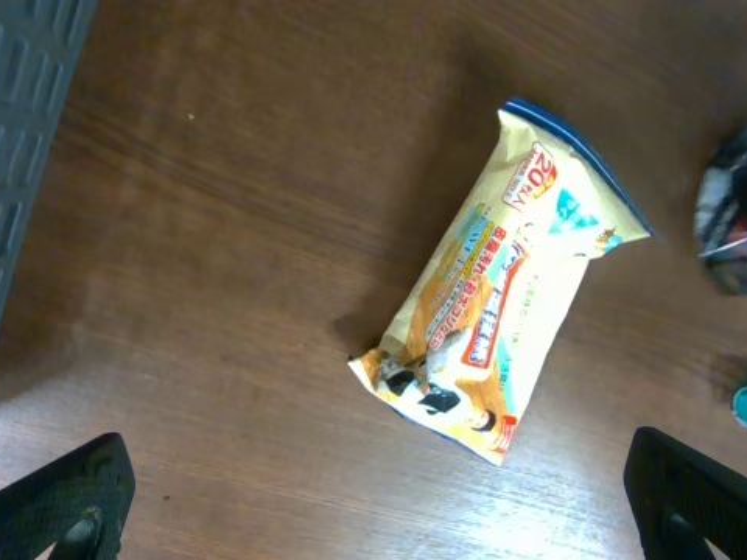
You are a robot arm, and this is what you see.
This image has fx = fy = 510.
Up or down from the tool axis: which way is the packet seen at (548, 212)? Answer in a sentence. For pointing at the packet seen at (548, 212), the required vertical shift in the gripper's own frame is down.
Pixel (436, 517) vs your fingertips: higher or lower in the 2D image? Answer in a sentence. In the 2D image, pixel (436, 517) appears lower than the fingertips.
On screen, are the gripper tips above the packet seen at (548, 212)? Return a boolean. False.
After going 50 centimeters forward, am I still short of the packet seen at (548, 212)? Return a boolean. false
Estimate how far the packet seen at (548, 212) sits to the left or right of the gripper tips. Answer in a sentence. The lateral offset of the packet seen at (548, 212) from the gripper fingertips is 101 millimeters to the right.
